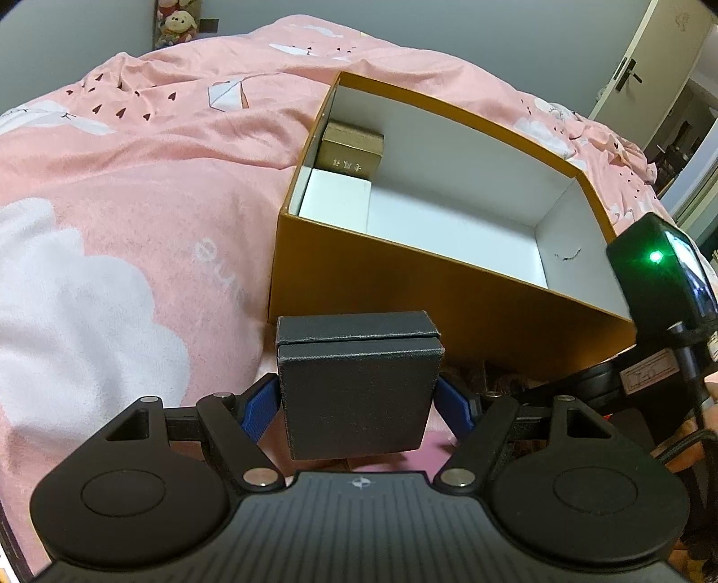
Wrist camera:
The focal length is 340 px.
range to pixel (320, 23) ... 79.7 cm
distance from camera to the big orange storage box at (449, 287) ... 18.0 cm
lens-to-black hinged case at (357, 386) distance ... 13.2 cm
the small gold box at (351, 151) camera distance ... 29.3 cm
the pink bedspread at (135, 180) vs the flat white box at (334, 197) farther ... the flat white box
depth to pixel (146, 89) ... 31.3 cm
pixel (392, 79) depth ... 48.5 cm
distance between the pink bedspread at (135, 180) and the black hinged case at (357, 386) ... 19.2 cm
